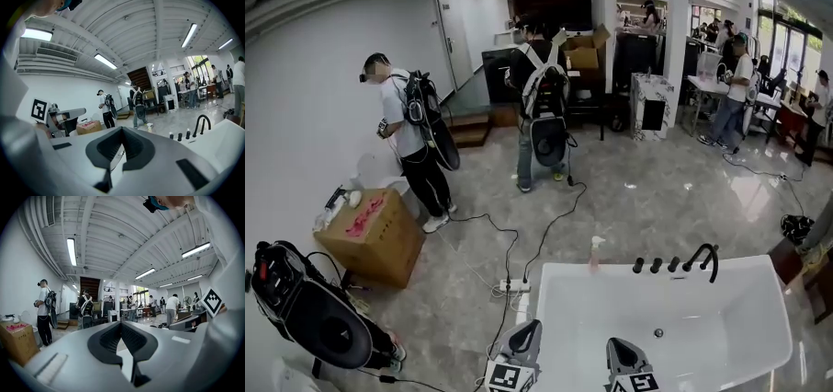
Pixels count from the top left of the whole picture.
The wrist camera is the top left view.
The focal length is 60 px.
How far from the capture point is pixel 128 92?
597.0cm

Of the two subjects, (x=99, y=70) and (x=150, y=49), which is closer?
(x=150, y=49)

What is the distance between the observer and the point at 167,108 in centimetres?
217.1

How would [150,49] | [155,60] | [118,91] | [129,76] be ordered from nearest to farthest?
[150,49] < [155,60] < [129,76] < [118,91]

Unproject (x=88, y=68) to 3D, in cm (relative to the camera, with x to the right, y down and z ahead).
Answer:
(-160.1, -136.3, 219.4)

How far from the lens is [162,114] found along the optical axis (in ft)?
7.471

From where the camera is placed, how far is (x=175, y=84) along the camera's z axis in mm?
2401

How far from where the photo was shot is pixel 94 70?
2.534m

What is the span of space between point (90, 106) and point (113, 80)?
2334 millimetres

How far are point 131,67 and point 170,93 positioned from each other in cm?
267.2

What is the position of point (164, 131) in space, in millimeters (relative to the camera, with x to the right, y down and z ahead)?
(1147, 933, 1281)

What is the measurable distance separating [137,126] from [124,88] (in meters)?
4.362

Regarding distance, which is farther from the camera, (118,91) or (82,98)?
(118,91)

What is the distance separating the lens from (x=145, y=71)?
3425 mm

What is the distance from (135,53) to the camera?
2076 mm

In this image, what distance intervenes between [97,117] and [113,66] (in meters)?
2.221

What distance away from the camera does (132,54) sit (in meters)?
2.131
